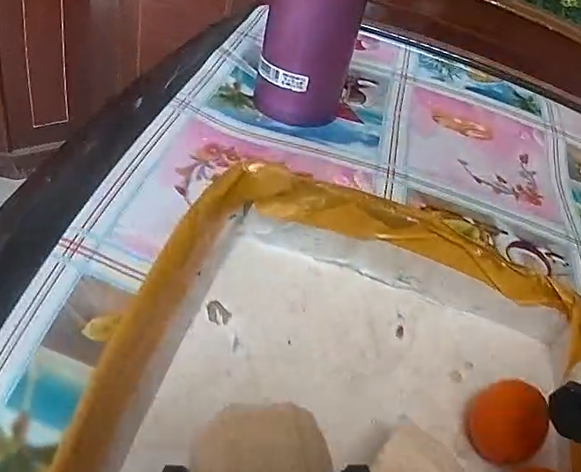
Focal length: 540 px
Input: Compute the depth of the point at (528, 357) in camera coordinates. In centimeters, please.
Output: about 25.1 cm
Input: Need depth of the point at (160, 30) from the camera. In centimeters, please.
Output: about 125.2 cm
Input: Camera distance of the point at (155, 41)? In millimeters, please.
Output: about 1271 mm
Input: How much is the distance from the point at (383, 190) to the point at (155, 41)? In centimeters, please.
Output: about 111.4 cm
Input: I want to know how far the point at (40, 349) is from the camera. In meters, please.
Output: about 0.202 m
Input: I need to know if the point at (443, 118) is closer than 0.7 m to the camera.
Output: yes
